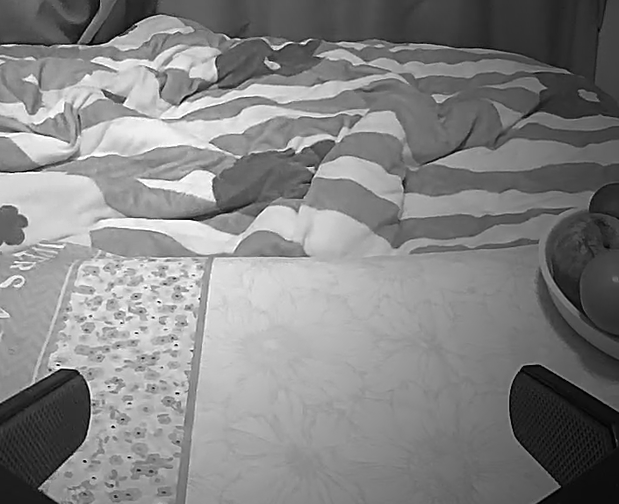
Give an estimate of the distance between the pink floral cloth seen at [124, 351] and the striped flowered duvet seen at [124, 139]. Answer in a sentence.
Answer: The distance from the pink floral cloth seen at [124, 351] to the striped flowered duvet seen at [124, 139] is 65.0 centimeters.
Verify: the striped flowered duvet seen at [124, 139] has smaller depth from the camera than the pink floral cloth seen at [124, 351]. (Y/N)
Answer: N
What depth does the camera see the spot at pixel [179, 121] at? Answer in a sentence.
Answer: The spot at pixel [179, 121] is at a depth of 110.4 centimeters.
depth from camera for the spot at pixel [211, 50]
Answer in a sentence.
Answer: The spot at pixel [211, 50] appears at a camera distance of 130.7 centimeters.
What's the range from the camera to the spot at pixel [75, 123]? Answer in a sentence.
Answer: The camera depth at the spot at pixel [75, 123] is 104.3 centimeters.
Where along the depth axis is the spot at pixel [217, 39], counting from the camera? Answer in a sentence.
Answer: The distance from the camera to the spot at pixel [217, 39] is 137.7 centimeters.
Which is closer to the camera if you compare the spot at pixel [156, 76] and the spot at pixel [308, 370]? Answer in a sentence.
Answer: Of the two, the spot at pixel [156, 76] and the spot at pixel [308, 370], the one nearest the camera is the spot at pixel [308, 370].
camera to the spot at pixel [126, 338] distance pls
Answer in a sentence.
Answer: In camera coordinates, the spot at pixel [126, 338] has a depth of 45.4 centimeters.
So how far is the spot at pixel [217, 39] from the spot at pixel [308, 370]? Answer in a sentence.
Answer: The distance separating the spot at pixel [217, 39] and the spot at pixel [308, 370] is roughly 110.4 centimeters.
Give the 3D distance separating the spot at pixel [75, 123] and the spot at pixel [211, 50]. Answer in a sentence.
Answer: Measured point to point, the spot at pixel [75, 123] and the spot at pixel [211, 50] are 38.5 centimeters apart.
